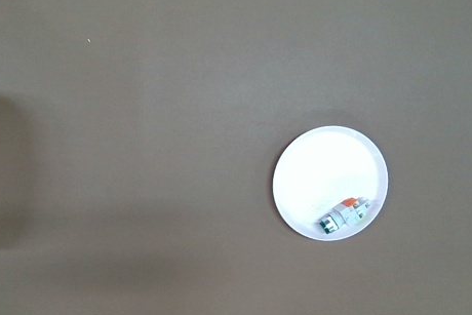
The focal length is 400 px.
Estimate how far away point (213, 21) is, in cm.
61.4
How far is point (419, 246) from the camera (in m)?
0.67
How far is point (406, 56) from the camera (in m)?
0.62
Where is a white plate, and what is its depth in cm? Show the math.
Pixel: (331, 164)
Edges: (273, 183), (387, 183)
Size in pixels = 387 − 273 = 114 px
Real size ≈ 18.4 cm
Distance from the camera = focal length × real size / size in pixels = 400 × 18.4 / 114 = 64.6 cm
